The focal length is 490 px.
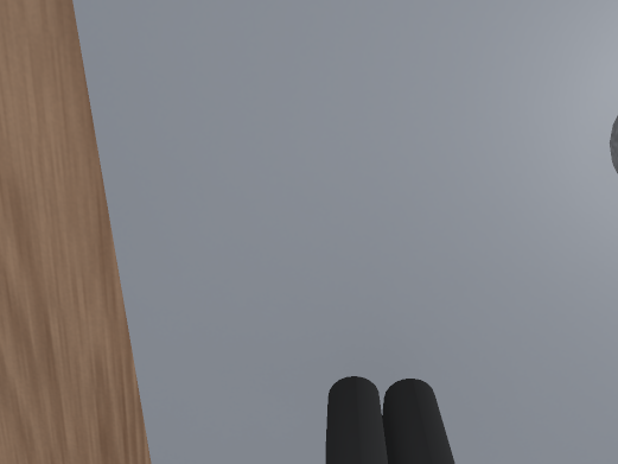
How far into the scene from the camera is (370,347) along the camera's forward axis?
0.092 metres

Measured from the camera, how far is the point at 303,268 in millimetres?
88

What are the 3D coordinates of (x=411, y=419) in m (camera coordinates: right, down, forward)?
(0.015, 0.027, 0.070)

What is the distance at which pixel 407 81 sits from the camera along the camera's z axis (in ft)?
0.250

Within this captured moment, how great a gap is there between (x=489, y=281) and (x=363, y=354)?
0.027 metres

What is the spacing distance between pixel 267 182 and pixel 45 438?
0.073 metres

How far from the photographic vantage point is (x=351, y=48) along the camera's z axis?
75 millimetres

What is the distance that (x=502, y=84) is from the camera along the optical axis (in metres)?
0.075

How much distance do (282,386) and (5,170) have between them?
6.2 cm

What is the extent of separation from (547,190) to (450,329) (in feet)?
0.098

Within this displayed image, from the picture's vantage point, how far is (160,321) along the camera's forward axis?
0.093 m

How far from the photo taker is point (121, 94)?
0.080 metres

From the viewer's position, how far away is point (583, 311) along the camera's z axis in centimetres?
8.7

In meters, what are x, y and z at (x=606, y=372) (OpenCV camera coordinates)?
(0.056, 0.026, 0.090)

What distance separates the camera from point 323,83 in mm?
77

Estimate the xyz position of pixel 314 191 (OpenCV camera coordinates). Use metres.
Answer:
(0.001, -0.007, 0.083)
